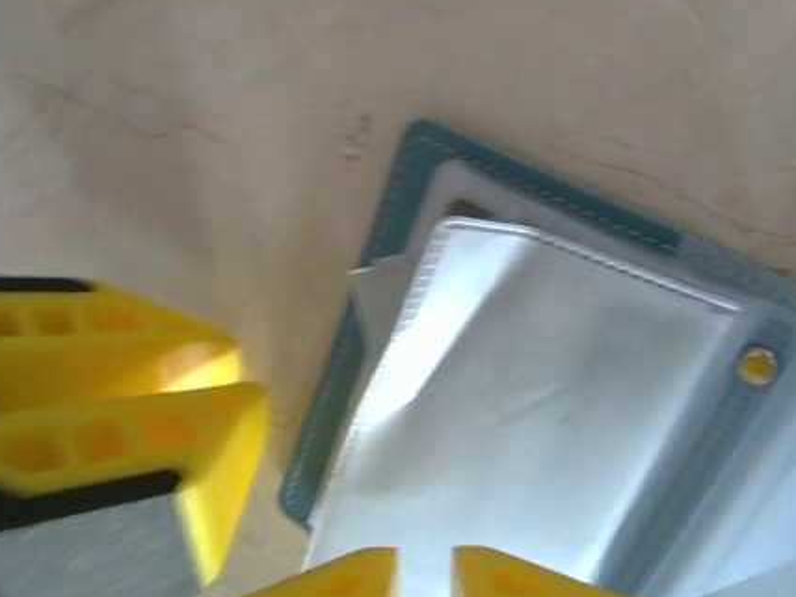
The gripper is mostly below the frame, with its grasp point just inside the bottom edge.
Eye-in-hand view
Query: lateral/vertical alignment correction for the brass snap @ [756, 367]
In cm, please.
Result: right 6; up 1
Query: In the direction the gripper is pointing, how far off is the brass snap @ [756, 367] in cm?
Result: 4
